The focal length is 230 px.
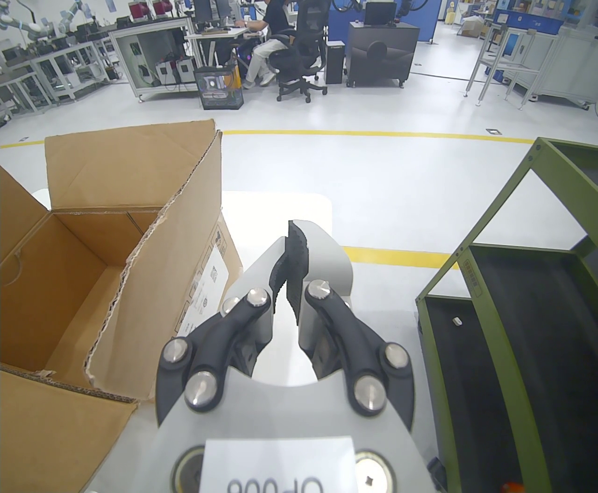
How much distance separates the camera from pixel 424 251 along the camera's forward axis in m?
1.186

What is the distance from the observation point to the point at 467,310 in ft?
2.814

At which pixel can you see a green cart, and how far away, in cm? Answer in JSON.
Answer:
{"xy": [471, 279], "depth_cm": 58.7}

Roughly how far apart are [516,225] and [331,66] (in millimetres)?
2920

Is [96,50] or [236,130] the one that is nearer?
[236,130]

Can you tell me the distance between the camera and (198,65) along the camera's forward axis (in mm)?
2675

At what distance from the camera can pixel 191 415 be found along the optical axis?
0.055m

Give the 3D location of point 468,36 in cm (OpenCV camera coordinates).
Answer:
(397.9, -448.8, 431.3)

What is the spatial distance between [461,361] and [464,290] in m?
0.401

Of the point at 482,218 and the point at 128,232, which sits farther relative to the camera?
the point at 482,218

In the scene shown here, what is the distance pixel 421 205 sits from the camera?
1.416m

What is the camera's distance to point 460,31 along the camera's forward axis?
4.247 m

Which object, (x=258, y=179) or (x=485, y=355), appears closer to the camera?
(x=485, y=355)

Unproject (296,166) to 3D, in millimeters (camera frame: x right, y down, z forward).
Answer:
(65, -591, 1783)

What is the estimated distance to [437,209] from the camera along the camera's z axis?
1384 mm

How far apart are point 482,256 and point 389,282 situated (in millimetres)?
500

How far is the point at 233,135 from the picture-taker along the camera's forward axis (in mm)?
2215

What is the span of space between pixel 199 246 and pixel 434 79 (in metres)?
4.339
